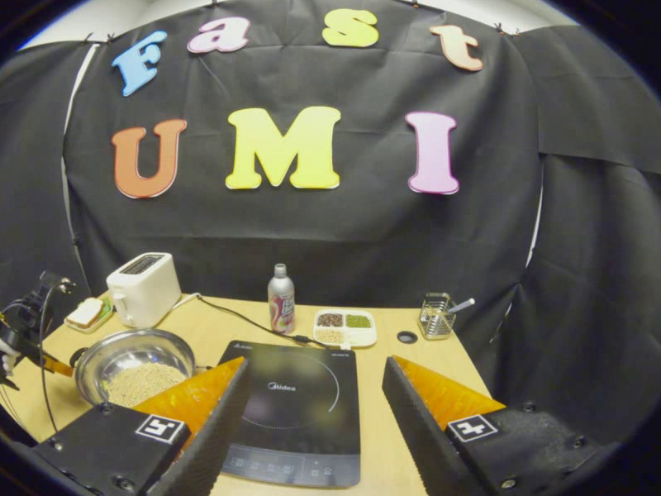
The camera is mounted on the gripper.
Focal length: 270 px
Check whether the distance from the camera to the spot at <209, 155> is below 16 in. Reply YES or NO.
NO
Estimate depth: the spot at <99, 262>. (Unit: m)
Somewhere near 0.811 m.
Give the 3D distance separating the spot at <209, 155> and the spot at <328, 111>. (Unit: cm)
~40.4 cm
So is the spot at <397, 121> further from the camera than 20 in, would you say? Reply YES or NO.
YES
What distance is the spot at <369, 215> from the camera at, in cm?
Somewhere near 81.0 cm.
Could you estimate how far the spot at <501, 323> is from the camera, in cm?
It's 91.9 cm away.
